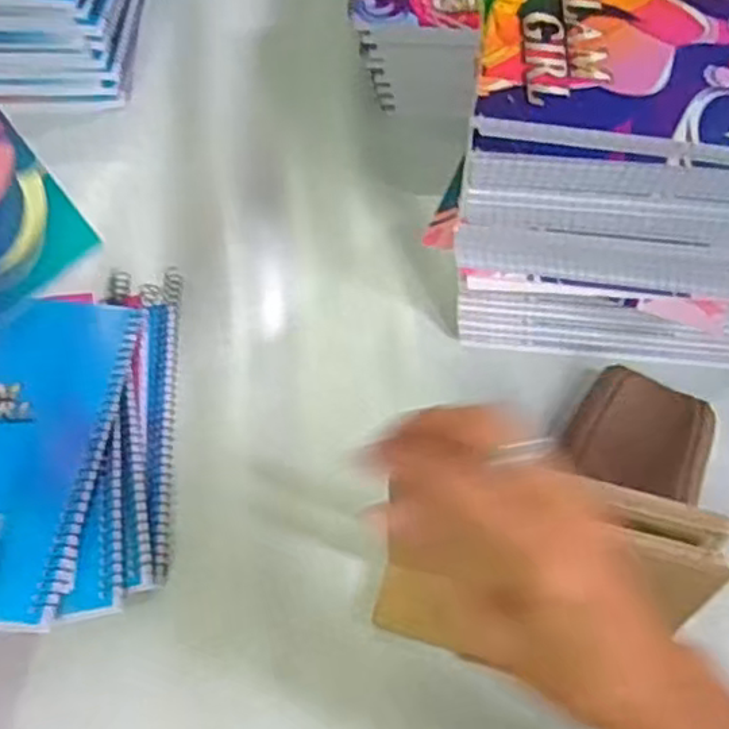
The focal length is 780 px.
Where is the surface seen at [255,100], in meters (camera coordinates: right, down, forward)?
(-0.088, -0.218, 0.666)

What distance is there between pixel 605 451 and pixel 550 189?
15.9 cm

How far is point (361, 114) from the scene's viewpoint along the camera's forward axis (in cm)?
64.6

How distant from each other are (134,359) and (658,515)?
1.108 ft

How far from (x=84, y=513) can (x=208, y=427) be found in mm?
93

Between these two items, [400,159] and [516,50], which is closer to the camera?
[516,50]

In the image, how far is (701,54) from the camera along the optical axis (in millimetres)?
404

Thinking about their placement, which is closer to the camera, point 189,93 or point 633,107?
point 633,107

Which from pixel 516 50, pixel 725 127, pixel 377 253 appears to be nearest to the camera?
pixel 725 127

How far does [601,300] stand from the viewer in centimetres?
48.8

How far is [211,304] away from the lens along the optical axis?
0.557 m

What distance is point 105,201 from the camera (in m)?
0.598

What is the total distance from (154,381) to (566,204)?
0.280m

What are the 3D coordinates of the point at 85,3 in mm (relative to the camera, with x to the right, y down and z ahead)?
(-208, -271, 620)

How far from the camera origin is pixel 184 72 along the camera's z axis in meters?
0.689

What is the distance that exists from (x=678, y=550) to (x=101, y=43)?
1.865 feet

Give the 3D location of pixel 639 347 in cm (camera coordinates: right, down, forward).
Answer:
(18.7, -1.1, 51.4)

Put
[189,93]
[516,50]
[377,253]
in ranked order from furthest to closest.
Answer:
[189,93]
[377,253]
[516,50]

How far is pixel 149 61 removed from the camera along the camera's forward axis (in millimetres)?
694

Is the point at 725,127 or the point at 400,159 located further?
the point at 400,159

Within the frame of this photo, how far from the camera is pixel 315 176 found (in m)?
0.610

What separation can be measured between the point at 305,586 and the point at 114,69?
0.458m

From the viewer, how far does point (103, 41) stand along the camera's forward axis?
25.20 inches
